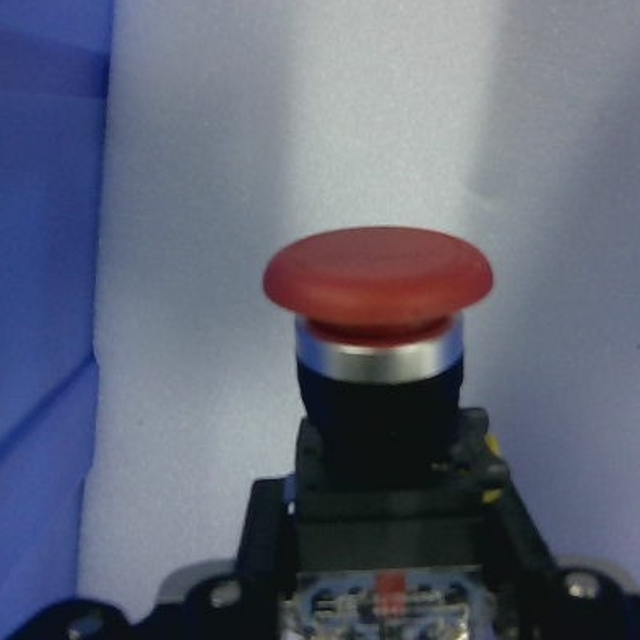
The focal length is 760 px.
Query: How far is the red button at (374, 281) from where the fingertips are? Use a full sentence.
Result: The red button at (374, 281) is located 0.060 m from the end effector's fingertips.
